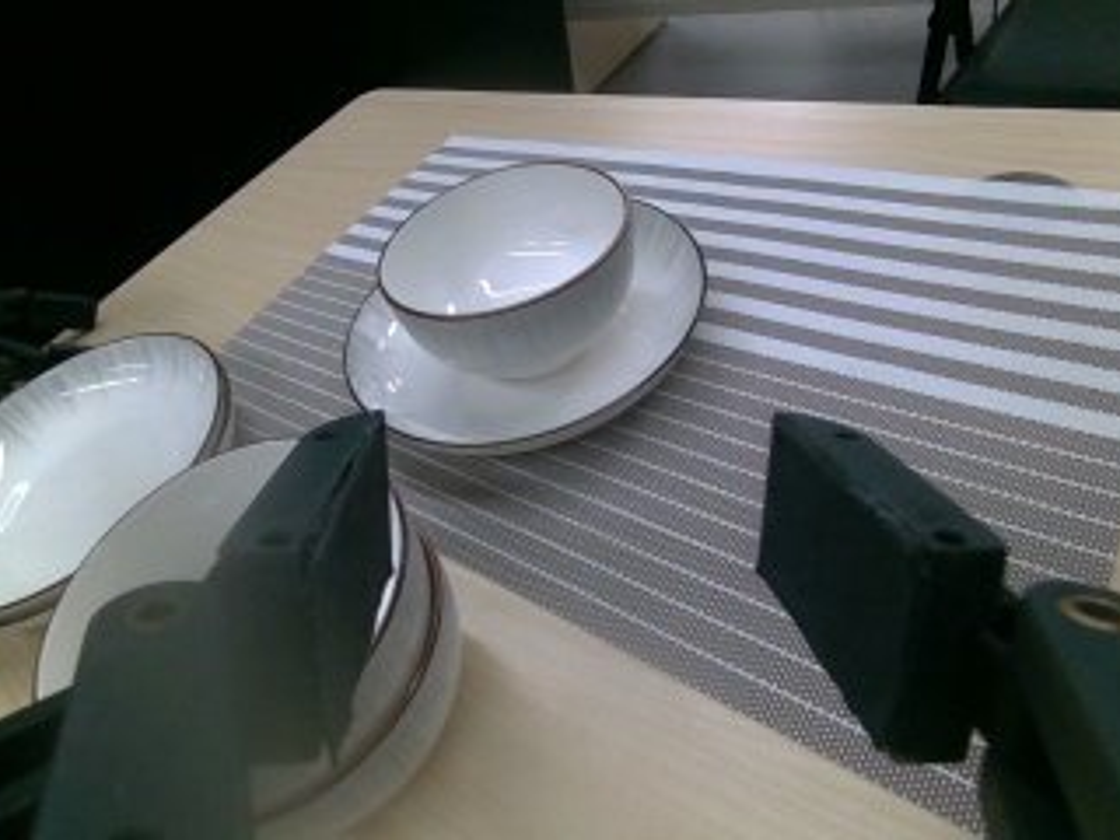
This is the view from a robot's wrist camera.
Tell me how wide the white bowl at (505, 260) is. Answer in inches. 4.5 in
